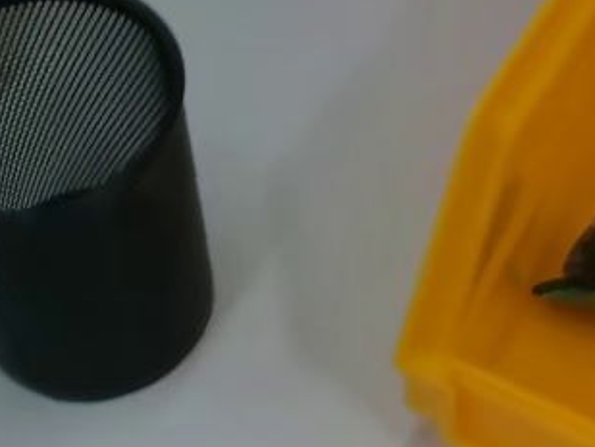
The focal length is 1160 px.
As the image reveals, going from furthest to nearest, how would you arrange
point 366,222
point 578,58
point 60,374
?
point 366,222 → point 60,374 → point 578,58

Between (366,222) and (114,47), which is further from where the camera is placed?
(366,222)

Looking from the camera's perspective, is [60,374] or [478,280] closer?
[478,280]

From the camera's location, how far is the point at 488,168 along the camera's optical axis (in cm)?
27.2

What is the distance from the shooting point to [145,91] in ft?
1.045

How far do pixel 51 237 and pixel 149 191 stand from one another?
1.08 inches

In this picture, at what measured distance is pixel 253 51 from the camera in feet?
1.446

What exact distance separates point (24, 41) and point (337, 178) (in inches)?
4.88

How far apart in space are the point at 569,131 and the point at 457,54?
117 mm

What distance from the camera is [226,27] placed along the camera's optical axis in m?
0.448

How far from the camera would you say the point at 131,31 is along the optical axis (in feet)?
1.041

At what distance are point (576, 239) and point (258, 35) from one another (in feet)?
0.477

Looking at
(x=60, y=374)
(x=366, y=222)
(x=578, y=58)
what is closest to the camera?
(x=578, y=58)

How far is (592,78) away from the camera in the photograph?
321mm

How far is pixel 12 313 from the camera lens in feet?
1.037

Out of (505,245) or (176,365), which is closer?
(505,245)

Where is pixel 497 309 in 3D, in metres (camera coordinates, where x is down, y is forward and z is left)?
(0.025, 0.347, -0.058)

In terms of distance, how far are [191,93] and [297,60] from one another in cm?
4.1

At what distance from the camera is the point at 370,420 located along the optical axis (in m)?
0.351

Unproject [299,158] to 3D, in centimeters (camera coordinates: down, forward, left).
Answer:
(-2.3, 41.0, -0.1)

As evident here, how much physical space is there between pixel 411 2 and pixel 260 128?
0.080m

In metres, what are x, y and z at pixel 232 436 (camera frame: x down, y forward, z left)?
(0.064, 0.349, 0.020)

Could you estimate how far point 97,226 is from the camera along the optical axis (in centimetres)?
28.7
